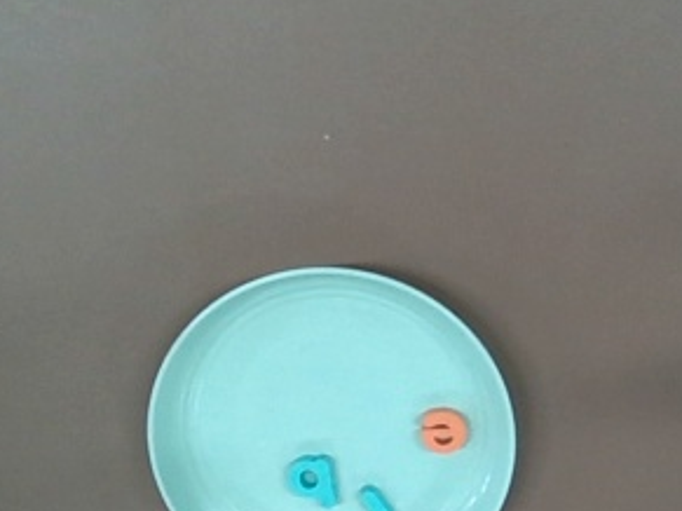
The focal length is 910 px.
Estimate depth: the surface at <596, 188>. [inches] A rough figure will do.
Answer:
The surface at <596, 188> sits about 18 inches away.
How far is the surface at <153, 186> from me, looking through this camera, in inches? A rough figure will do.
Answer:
The camera is 19 inches from the surface at <153, 186>.
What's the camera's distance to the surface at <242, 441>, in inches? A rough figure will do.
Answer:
Roughly 20 inches from the viewpoint.
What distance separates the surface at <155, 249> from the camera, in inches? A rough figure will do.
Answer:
Approximately 20 inches.
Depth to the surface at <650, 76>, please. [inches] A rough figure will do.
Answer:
About 18 inches from the camera.
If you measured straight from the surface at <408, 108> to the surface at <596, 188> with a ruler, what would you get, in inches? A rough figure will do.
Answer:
It comes to 4 inches.
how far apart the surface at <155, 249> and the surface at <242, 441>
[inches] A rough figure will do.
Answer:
That's roughly 5 inches.
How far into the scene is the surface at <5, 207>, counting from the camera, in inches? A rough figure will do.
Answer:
Close to 20 inches.
